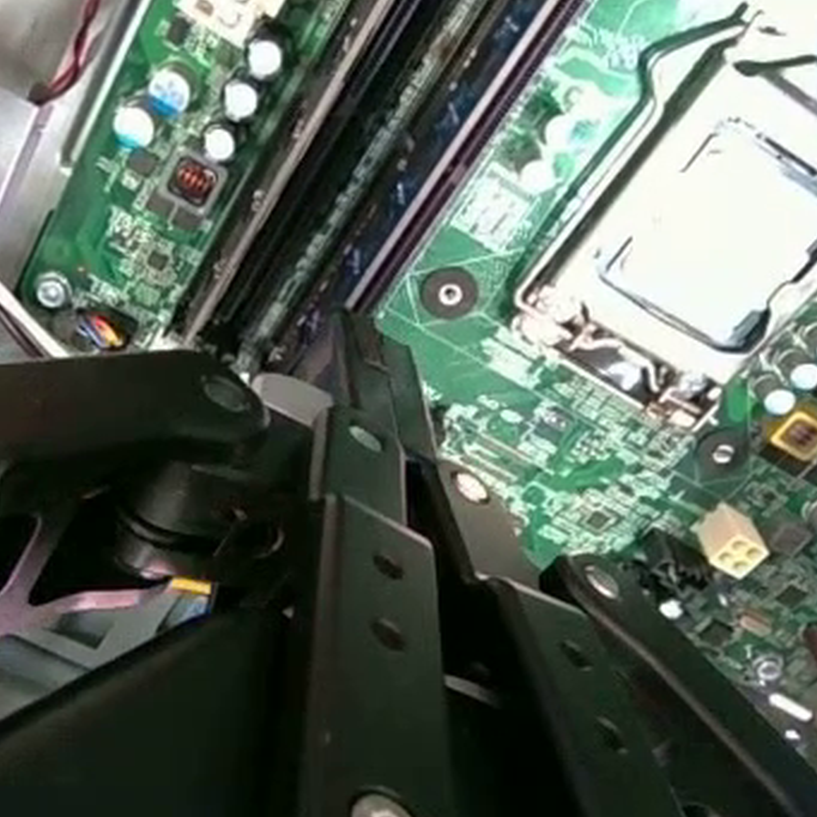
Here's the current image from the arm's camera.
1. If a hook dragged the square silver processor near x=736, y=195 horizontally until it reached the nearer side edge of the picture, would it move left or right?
right
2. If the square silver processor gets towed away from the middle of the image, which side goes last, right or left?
left
